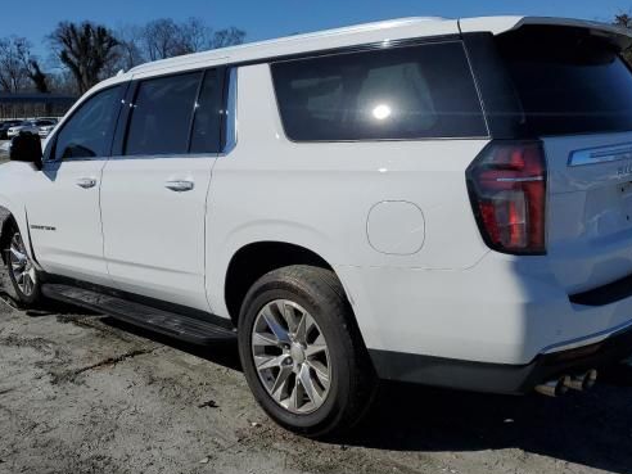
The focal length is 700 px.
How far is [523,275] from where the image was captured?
2.69 metres

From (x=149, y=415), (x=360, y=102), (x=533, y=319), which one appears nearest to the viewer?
(x=533, y=319)

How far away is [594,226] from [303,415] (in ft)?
5.28

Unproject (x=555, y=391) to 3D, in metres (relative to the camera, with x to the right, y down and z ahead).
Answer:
(0.97, 0.63, 2.84)

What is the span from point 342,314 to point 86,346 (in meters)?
2.58

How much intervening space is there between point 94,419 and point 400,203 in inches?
82.6

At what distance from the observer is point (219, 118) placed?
3865 mm

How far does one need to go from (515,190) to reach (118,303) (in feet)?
9.45

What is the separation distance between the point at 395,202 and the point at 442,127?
37 cm

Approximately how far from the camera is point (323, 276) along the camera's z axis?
3286 mm

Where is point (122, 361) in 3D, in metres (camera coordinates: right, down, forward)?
(-1.28, 0.83, 4.66)

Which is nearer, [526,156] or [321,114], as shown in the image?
[526,156]

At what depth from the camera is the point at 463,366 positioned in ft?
9.42

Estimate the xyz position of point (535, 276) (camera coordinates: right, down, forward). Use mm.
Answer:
(846, 154, 2705)

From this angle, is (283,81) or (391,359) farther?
(283,81)

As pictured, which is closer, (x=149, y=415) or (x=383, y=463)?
(x=383, y=463)

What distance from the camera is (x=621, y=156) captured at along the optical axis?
3106 mm

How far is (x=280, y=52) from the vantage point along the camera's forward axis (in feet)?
12.0

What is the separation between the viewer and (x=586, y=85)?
3230 mm

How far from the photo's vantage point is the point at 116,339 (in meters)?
5.13

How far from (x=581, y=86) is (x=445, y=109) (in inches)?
28.8

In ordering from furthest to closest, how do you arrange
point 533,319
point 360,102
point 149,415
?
point 149,415, point 360,102, point 533,319

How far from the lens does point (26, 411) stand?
12.8ft
